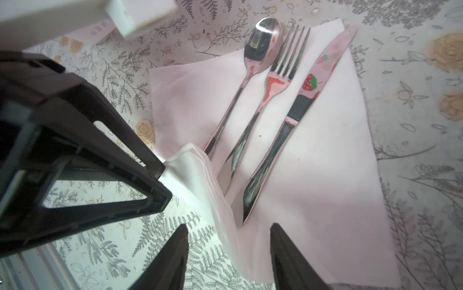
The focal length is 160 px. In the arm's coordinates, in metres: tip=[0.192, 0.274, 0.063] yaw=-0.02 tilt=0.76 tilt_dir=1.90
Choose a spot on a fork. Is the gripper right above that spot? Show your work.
Fork: at (277, 81)
Where the gripper would land: (245, 218)
Error right in the picture ~ 0.035 m
Error up in the picture ~ 0.114 m
Picture right, in the arm's axes = (cos(yaw), sin(yaw)) = (cos(-0.02), sin(-0.02)) = (1.000, -0.020)
Picture up, in the arm's axes = (-sin(yaw), cos(yaw)) = (0.020, 1.000)
Move = error right * picture right + error up * picture up = 0.035 * (1.000, -0.020) + 0.114 * (0.020, 1.000) = (0.037, 0.113) m
New position = tip + move = (0.192, 0.274) + (0.037, 0.113) = (0.229, 0.387) m
Length of the move = sqrt(0.037**2 + 0.113**2) = 0.119 m
Lined up (within 0.02 m)? 0.119 >= 0.02, so no
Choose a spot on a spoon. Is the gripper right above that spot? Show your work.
Spoon: at (264, 41)
Where the gripper would land: (245, 218)
Error right in the picture ~ 0.026 m
Error up in the picture ~ 0.142 m
Picture right, in the arm's axes = (cos(yaw), sin(yaw)) = (cos(-0.02), sin(-0.02)) = (1.000, -0.020)
Picture up, in the arm's axes = (-sin(yaw), cos(yaw)) = (0.020, 1.000)
Move = error right * picture right + error up * picture up = 0.026 * (1.000, -0.020) + 0.142 * (0.020, 1.000) = (0.029, 0.141) m
New position = tip + move = (0.192, 0.274) + (0.029, 0.141) = (0.221, 0.415) m
Length of the move = sqrt(0.029**2 + 0.141**2) = 0.144 m
Lined up (within 0.02 m)? 0.144 >= 0.02, so no
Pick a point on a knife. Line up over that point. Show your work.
Knife: at (320, 71)
Where the gripper would land: (245, 218)
Error right in the picture ~ 0.072 m
Error up in the picture ~ 0.115 m
Picture right, in the arm's axes = (cos(yaw), sin(yaw)) = (cos(-0.02), sin(-0.02)) = (1.000, -0.020)
Picture up, in the arm's axes = (-sin(yaw), cos(yaw)) = (0.020, 1.000)
Move = error right * picture right + error up * picture up = 0.072 * (1.000, -0.020) + 0.115 * (0.020, 1.000) = (0.074, 0.114) m
New position = tip + move = (0.192, 0.274) + (0.074, 0.114) = (0.266, 0.388) m
Length of the move = sqrt(0.074**2 + 0.114**2) = 0.136 m
Lined up before moving (within 0.02 m)? 0.136 >= 0.02, so no
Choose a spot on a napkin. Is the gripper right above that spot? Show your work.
Napkin: at (320, 196)
Where the gripper would land: (245, 218)
Error right in the picture ~ 0.061 m
Error up in the picture ~ 0.017 m
Picture right, in the arm's axes = (cos(yaw), sin(yaw)) = (cos(-0.02), sin(-0.02)) = (1.000, -0.020)
Picture up, in the arm's axes = (-sin(yaw), cos(yaw)) = (0.020, 1.000)
Move = error right * picture right + error up * picture up = 0.061 * (1.000, -0.020) + 0.017 * (0.020, 1.000) = (0.061, 0.016) m
New position = tip + move = (0.192, 0.274) + (0.061, 0.016) = (0.253, 0.290) m
Length of the move = sqrt(0.061**2 + 0.016**2) = 0.063 m
Lined up (within 0.02 m)? 0.063 >= 0.02, so no
